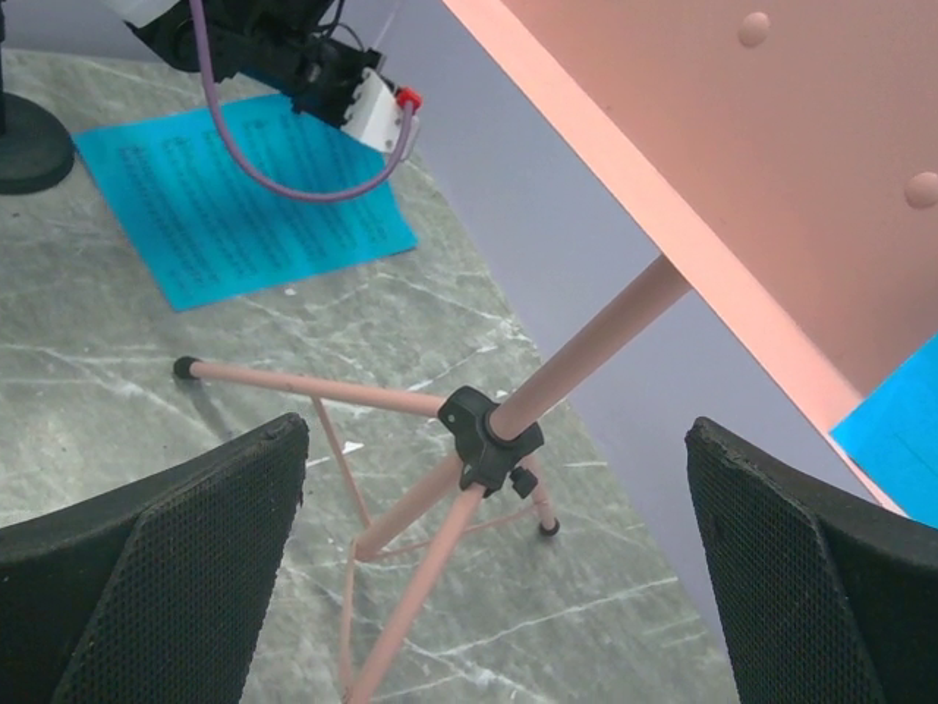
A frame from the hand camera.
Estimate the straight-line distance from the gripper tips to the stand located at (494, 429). About 20.1 cm.
